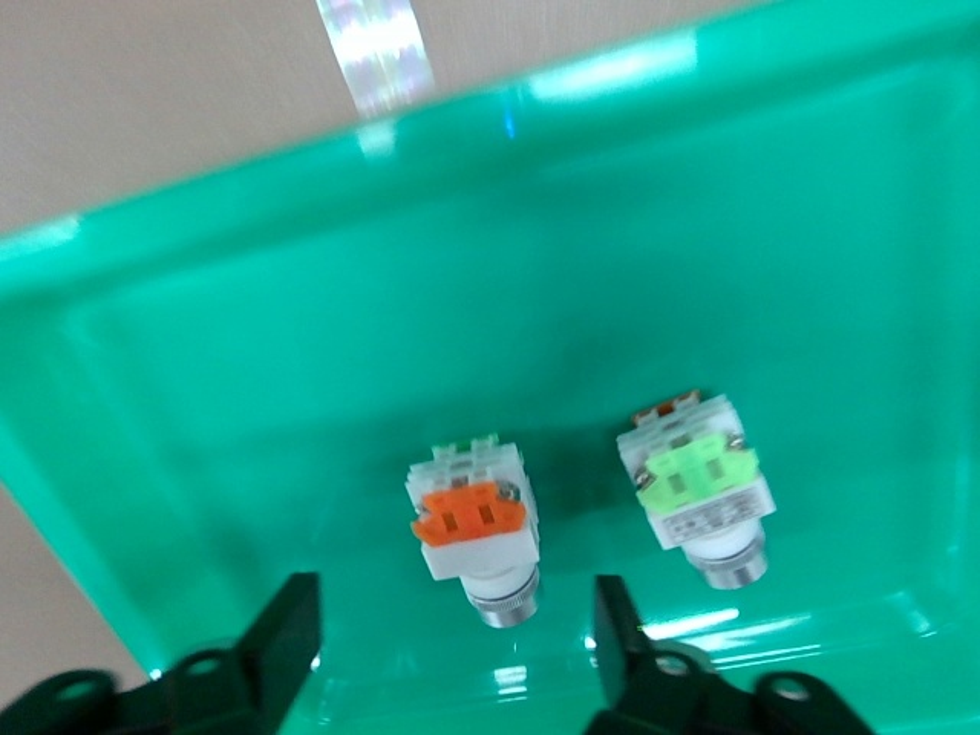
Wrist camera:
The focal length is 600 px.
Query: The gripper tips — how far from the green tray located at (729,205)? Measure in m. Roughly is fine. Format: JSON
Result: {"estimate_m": 0.14}
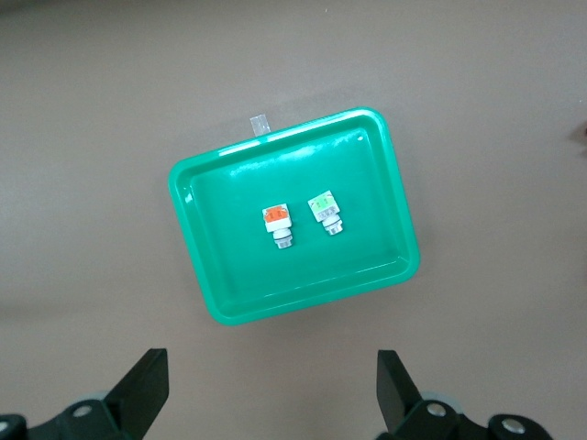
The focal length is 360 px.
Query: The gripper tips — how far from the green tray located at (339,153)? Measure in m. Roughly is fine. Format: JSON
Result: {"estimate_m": 0.41}
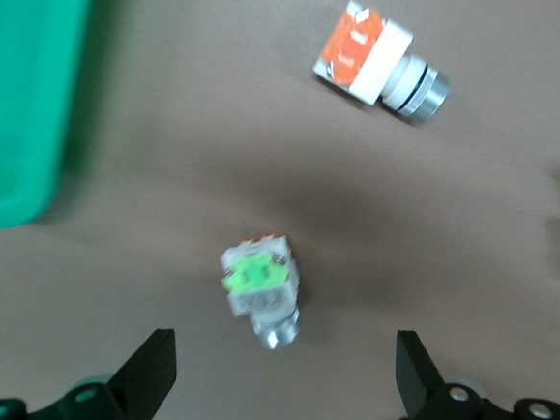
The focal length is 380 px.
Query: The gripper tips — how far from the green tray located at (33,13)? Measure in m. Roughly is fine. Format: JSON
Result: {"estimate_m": 0.21}
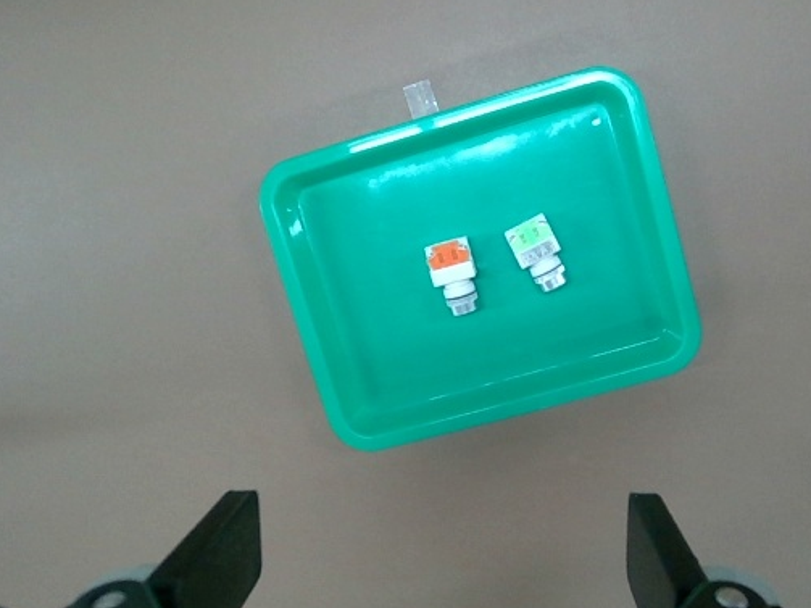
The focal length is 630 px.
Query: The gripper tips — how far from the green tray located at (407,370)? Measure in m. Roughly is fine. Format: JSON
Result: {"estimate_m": 0.41}
